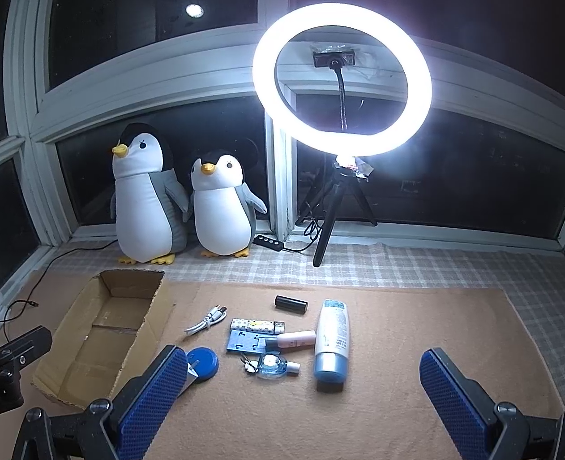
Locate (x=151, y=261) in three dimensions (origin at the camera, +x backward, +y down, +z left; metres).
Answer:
(-0.567, 0.061, 0.295)

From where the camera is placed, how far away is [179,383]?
0.094 metres

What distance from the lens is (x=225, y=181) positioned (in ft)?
1.648

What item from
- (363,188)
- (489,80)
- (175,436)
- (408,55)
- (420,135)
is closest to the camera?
(175,436)

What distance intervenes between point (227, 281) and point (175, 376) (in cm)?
41.9

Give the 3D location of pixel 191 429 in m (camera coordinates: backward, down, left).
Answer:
(-0.256, 0.234, 0.117)

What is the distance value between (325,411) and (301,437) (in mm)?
46

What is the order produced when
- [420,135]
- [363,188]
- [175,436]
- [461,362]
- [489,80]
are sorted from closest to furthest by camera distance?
[175,436] < [461,362] < [489,80] < [420,135] < [363,188]

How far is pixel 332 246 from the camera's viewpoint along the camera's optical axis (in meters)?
0.591

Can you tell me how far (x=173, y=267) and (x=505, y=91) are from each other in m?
0.782

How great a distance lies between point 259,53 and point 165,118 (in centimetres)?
31.0

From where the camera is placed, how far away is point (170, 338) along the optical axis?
1.258 feet

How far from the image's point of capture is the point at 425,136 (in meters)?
0.515

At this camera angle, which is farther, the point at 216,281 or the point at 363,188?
the point at 363,188

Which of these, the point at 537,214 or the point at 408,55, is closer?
the point at 408,55

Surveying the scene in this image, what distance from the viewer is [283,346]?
355 mm

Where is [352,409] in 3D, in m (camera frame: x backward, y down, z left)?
(-0.275, 0.215, -0.083)

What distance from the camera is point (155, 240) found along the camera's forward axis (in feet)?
1.763

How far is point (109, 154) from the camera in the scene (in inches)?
23.81

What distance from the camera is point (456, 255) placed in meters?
0.545

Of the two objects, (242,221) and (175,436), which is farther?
(242,221)

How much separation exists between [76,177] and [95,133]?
0.171m

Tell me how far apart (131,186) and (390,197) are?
56.1 centimetres
